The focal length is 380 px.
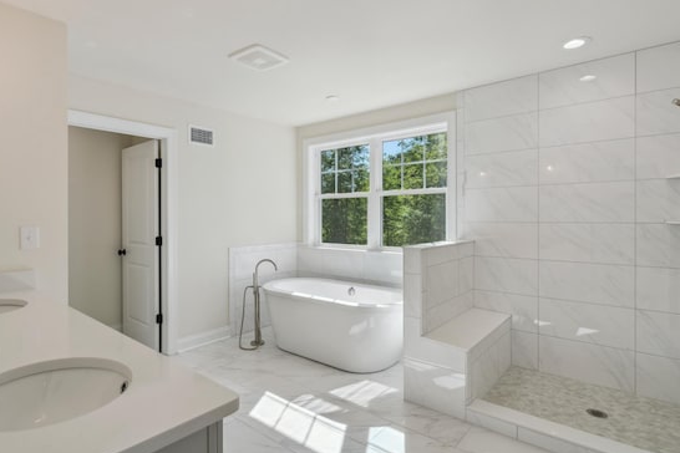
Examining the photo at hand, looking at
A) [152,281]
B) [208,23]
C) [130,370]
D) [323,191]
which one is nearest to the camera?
[130,370]

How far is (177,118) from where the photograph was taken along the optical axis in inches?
144

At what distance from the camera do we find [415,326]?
2757mm

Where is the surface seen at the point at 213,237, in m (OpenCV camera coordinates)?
(-1.32, 0.11, 3.97)

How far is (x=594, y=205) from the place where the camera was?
2.88 metres

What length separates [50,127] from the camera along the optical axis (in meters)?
2.10

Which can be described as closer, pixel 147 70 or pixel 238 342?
pixel 147 70

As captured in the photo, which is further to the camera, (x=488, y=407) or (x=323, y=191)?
(x=323, y=191)

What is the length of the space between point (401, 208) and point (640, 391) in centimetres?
237

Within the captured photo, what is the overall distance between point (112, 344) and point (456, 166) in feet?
10.3

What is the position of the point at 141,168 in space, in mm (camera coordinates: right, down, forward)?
(-2004, -583, 3830)

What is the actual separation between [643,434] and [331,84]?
3190 millimetres

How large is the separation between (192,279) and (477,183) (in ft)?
9.37

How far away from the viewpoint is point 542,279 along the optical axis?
10.2ft

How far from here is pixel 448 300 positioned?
3.10 meters

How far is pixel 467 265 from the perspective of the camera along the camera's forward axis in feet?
11.0

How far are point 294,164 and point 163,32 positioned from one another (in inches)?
103

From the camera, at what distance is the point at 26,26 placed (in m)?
2.03

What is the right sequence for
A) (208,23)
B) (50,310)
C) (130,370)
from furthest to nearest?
(208,23) → (50,310) → (130,370)

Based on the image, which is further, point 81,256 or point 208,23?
point 81,256

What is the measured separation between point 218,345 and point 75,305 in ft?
5.30

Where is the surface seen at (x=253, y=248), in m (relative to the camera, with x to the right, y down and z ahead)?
(-0.98, 0.25, 4.33)

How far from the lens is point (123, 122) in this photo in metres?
3.24
